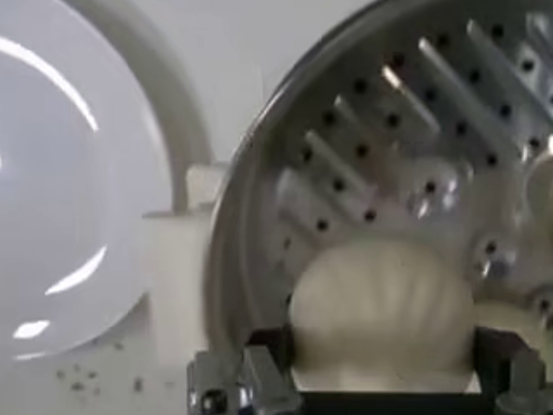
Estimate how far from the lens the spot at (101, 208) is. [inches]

Around 18.3 inches.

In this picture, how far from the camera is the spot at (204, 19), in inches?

Its depth is about 16.1 inches.

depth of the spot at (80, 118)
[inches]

Looks like 17.5 inches.

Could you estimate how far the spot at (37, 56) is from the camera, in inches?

The depth is 17.0 inches.

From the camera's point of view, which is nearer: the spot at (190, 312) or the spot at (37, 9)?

That's the spot at (190, 312).

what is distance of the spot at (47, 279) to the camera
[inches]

Roughly 19.4 inches.

